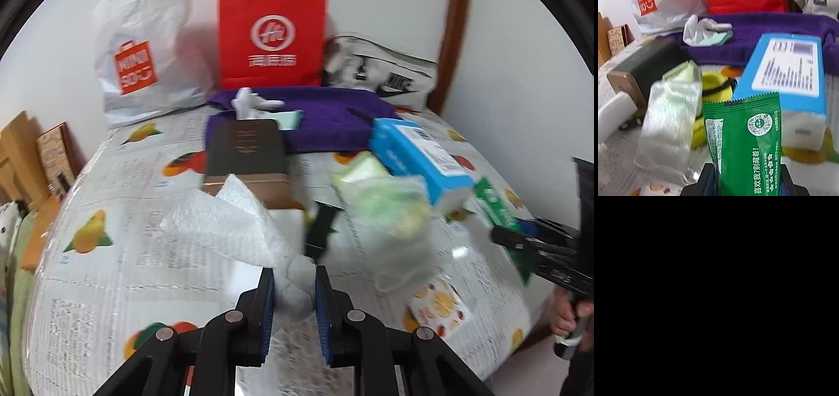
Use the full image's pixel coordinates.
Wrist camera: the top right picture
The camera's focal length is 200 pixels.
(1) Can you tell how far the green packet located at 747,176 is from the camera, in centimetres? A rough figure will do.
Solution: 10
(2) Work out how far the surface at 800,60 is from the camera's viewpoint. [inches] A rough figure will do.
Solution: 8
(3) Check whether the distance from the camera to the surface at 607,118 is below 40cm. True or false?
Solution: True
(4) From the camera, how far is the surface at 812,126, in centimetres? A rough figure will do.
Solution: 16
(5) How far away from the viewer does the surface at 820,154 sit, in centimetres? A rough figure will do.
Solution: 17
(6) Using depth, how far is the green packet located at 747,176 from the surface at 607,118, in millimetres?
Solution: 235
